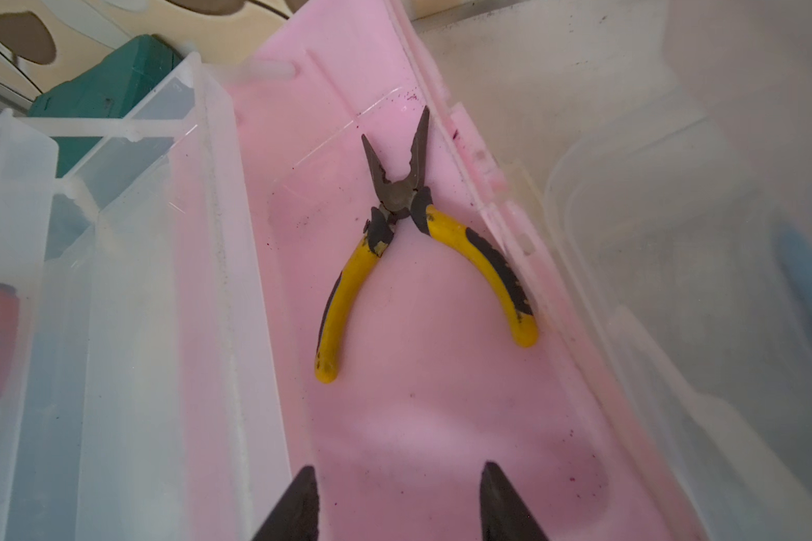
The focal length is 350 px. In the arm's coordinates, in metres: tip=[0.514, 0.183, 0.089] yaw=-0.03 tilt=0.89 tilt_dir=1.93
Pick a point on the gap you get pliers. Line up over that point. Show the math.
Gap you get pliers: pixel (405, 197)
Going straight down, the gripper lands at: (456, 465)
Gap right in the image ≈ -0.018 m
Gap up in the image ≈ 0.130 m
Image right, in the arm's axes = (cos(yaw), sin(yaw)) = (cos(-0.03), sin(-0.03)) = (1.000, -0.030)
Image up, in the arm's axes = (-sin(yaw), cos(yaw)) = (0.030, 1.000)
Move = gap right * image right + gap up * image up = -0.018 * (1.000, -0.030) + 0.130 * (0.030, 1.000) = (-0.014, 0.131) m
Target = tip + move = (0.514, 0.183) + (-0.014, 0.131) = (0.500, 0.314) m
Length of the move = sqrt((-0.014)^2 + 0.131^2) = 0.132 m
Lined up before moving (within 0.02 m)? 0.132 >= 0.02, so no
